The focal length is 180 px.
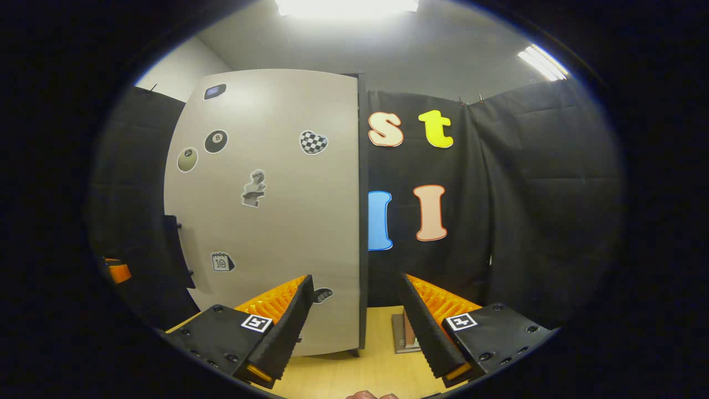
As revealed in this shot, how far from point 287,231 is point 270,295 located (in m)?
0.17

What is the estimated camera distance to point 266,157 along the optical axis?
25.2cm

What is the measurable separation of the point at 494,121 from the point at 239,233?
114.8 cm

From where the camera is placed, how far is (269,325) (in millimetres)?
60

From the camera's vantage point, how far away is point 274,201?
0.26m

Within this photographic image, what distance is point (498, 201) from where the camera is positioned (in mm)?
644

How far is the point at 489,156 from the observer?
2.309 ft

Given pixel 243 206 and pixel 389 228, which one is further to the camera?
pixel 389 228

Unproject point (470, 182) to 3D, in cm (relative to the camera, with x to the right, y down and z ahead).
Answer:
(59.1, -12.5, 77.4)

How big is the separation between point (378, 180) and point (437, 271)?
619mm

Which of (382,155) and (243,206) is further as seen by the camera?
(382,155)

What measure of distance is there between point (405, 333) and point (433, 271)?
0.43 m

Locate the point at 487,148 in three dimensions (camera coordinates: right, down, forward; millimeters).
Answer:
(704, -338, 713)

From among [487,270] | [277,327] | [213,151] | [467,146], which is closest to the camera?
[277,327]

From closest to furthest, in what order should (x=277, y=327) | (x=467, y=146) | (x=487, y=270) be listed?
(x=277, y=327) < (x=487, y=270) < (x=467, y=146)

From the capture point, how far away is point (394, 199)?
2.698ft

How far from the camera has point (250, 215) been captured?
243 millimetres

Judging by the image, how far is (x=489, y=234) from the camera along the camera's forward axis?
66.8 cm

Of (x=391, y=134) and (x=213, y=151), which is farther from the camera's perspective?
(x=391, y=134)

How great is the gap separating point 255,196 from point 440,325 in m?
0.29

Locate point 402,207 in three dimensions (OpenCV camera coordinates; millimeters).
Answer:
(220, 19, 822)

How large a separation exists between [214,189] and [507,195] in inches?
39.76

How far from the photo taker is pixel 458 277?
2.458 ft
